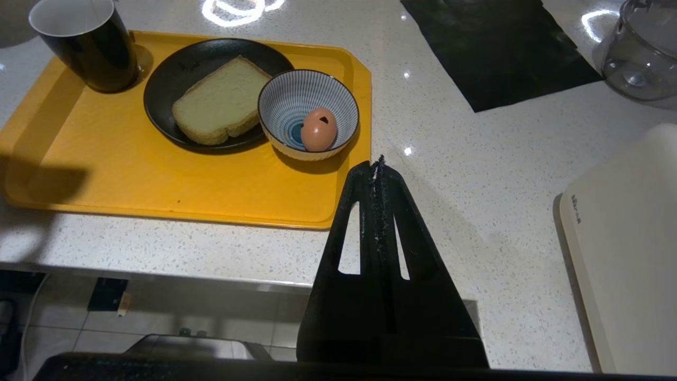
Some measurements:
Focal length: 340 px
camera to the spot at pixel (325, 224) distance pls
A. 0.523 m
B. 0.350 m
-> B.
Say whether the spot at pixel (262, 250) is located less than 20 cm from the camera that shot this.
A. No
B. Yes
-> A.
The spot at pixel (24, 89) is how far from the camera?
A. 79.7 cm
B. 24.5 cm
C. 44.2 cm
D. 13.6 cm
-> C.
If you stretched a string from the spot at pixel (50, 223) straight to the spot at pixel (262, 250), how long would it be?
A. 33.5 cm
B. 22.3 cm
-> B.
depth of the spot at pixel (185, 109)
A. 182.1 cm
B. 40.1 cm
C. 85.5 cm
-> B.
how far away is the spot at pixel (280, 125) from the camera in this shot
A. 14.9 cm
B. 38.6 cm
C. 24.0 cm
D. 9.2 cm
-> B.
